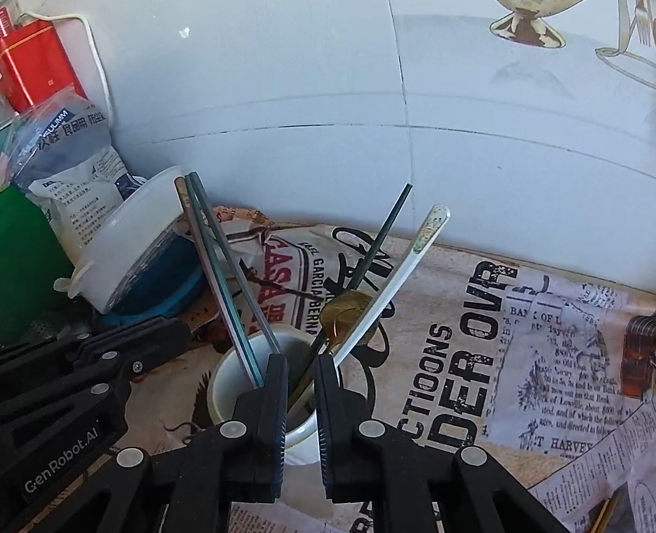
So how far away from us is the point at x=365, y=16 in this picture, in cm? About 19 cm
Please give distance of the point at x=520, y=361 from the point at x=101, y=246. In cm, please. About 41 cm
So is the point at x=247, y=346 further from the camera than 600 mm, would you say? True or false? False
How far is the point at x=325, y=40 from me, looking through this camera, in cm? About 22 cm
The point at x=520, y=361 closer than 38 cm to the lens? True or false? True
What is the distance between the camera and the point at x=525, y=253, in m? About 0.29 m
